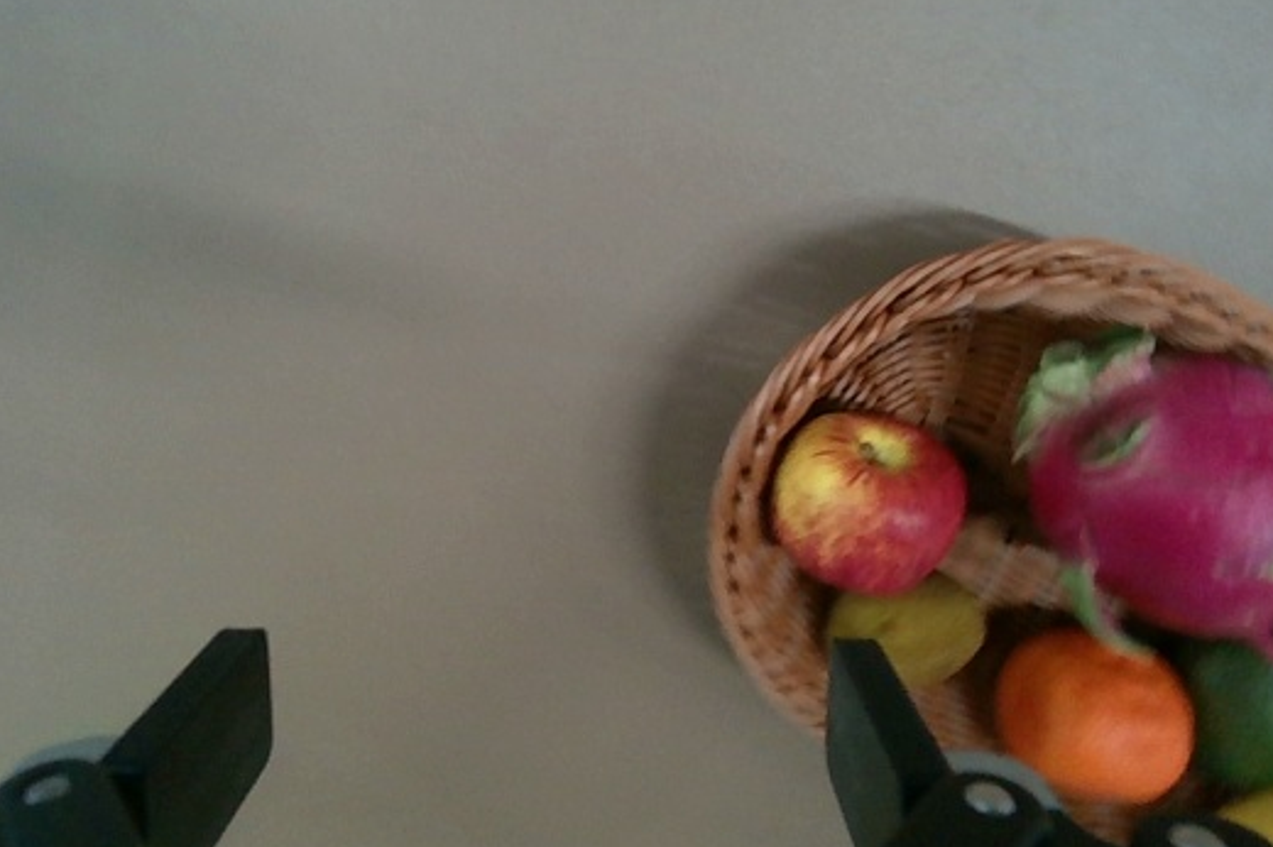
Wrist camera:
3D distance between the yellow-green fruit at <931, 627> and the apple at <872, 488>: 8.0 cm
breadth of the apple at <872, 488>: 7.0 cm
